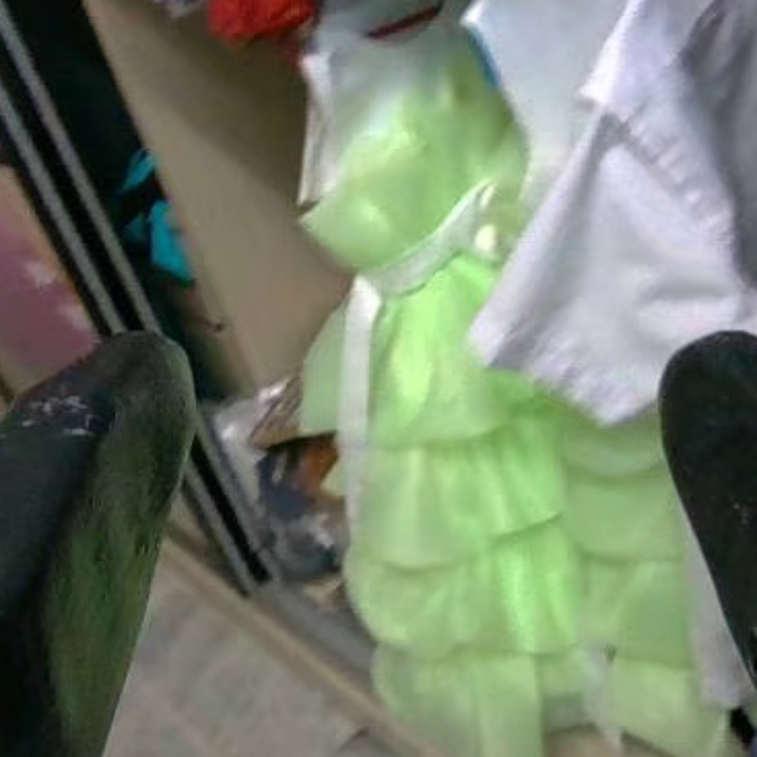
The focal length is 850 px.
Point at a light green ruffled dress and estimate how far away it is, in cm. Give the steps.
Pixel: (518, 572)
Edges: (382, 44), (559, 727)
Apparent size = sqrt((559 - 382)**2 + (727 - 44)**2) = 706 px
Real size ~ 50.7 cm
Distance from the camera = focal length * real size / apparent size = 850 * 50.7 / 706 = 61.0 cm
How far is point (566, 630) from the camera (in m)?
0.570
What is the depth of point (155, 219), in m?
0.815
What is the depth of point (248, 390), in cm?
83.6
